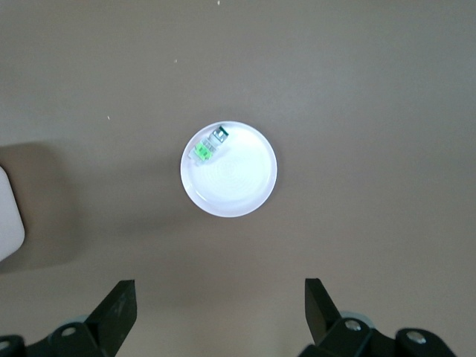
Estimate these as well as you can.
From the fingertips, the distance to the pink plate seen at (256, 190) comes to 41.2 cm.
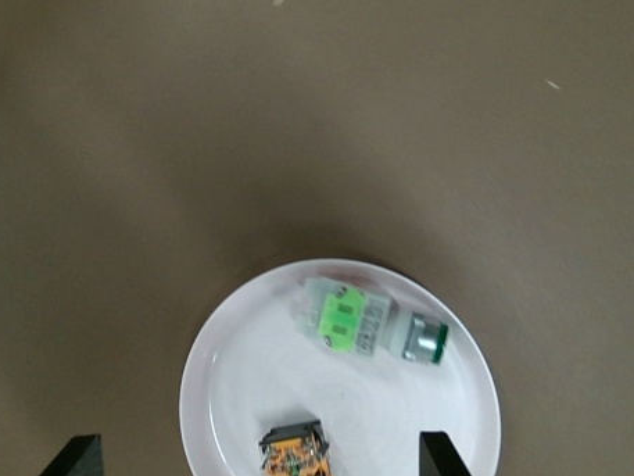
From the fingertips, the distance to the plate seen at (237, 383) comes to 17.2 cm.
